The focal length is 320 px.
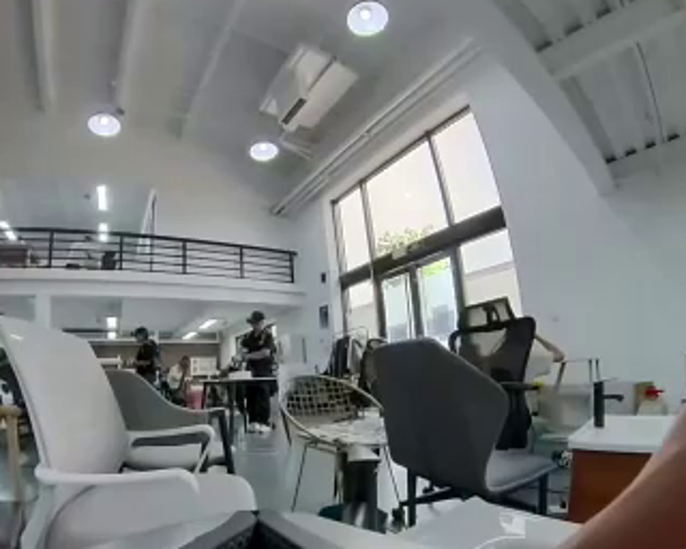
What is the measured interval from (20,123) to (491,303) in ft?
22.690

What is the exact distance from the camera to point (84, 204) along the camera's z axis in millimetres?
4545

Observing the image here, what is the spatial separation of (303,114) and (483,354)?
181.71 inches

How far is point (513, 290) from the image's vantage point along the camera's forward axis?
13.528ft

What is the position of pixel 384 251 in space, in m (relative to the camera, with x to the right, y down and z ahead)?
(0.693, -0.377, 5.623)

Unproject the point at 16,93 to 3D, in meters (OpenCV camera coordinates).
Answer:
(-4.933, -3.449, 3.523)

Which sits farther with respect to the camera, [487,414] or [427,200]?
[427,200]

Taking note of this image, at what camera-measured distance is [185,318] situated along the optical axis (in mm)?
5644

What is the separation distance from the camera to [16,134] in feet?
12.098

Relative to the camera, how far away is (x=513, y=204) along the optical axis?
387.5 cm

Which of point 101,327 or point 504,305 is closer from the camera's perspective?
point 504,305

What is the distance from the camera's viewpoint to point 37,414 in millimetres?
364

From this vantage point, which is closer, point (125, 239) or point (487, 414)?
point (487, 414)

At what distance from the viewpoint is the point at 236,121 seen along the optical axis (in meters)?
5.523

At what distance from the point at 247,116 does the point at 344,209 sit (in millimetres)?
2400

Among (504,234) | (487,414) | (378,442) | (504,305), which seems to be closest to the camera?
(487,414)

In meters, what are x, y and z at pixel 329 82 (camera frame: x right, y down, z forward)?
(-0.087, -2.775, 4.642)

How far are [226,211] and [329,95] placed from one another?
2736mm

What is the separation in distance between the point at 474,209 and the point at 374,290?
6.807 ft

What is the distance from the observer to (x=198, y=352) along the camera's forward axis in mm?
5736

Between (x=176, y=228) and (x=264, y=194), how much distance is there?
1.947 m

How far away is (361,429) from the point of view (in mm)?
1331

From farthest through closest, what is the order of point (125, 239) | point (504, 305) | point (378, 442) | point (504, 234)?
point (125, 239) → point (504, 234) → point (504, 305) → point (378, 442)
